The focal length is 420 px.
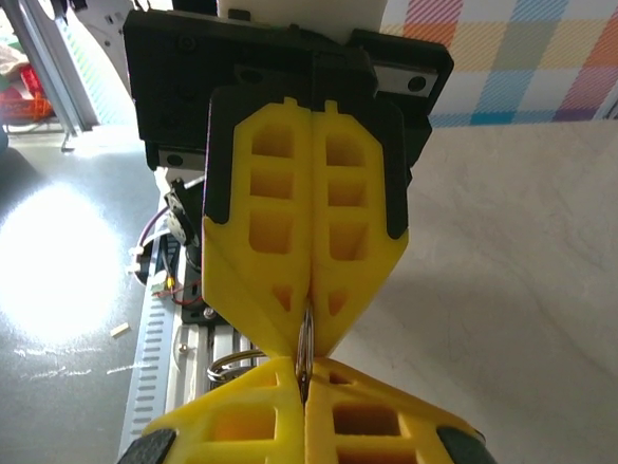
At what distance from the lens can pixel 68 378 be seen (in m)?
0.439

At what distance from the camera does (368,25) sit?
13.0cm

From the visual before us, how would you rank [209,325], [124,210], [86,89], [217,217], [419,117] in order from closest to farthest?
[217,217]
[419,117]
[209,325]
[124,210]
[86,89]

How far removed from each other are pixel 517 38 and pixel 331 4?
0.715 meters

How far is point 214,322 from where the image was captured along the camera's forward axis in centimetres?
48.6

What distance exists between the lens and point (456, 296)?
0.525 meters

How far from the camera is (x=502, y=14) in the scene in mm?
661

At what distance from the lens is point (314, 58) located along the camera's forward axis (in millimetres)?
115

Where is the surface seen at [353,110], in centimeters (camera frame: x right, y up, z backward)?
(1.2, 3.2, -11.0)

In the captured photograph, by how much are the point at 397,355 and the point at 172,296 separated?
0.274 metres

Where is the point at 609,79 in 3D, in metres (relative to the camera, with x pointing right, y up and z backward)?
(0.563, 0.286, -0.786)

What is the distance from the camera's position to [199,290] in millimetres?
506

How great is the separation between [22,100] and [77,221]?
332 mm

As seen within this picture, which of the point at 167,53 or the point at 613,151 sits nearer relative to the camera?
the point at 167,53

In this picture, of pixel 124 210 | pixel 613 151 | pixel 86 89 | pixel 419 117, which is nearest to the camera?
pixel 419 117

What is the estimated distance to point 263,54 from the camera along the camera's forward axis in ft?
0.378

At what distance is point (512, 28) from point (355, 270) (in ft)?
2.462

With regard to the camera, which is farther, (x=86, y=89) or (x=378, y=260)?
(x=86, y=89)

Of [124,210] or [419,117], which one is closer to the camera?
[419,117]

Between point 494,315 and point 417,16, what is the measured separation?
0.462 m

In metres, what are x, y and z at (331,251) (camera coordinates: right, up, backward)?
(0.005, -0.005, -0.102)

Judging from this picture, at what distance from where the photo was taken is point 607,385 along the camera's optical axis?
46.0cm

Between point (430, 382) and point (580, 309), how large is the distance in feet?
0.735
